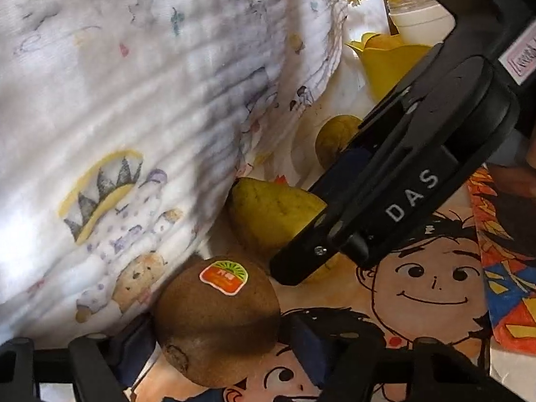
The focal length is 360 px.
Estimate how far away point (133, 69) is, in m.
0.088
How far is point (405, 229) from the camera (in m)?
0.105
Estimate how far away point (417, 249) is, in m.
0.201
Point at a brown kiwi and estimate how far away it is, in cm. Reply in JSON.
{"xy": [217, 322], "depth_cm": 13.6}
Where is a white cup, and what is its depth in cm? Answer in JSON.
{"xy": [418, 16], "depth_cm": 28.8}
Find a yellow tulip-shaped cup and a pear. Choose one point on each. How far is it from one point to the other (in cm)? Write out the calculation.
Yellow tulip-shaped cup: pixel (387, 64), depth: about 32.6 cm
Pear: pixel (274, 213), depth: about 18.8 cm
Difference in the image plane: about 23.2 cm
Depth difference = 32.6 - 18.8 = 13.8 cm
Total distance = sqrt(difference in the image plane^2 + depth difference^2) = sqrt(23.2^2 + 13.8^2) = 27.0 cm
